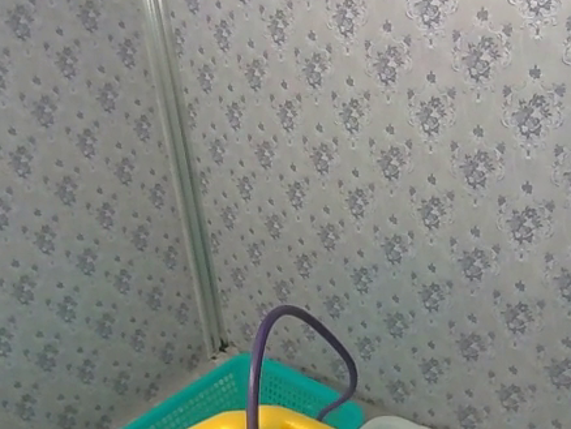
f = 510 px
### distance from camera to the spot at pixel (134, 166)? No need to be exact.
36 in.

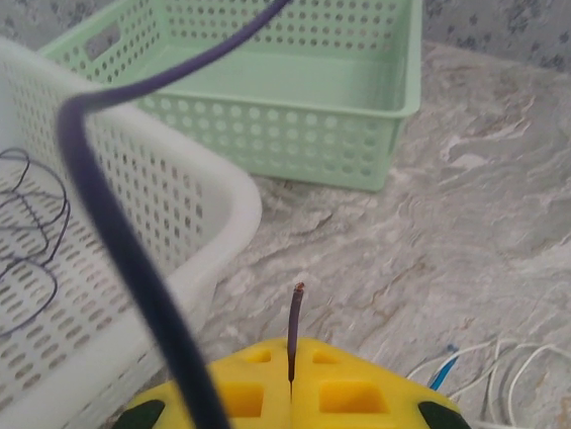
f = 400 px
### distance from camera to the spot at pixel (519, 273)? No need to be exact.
11 in.

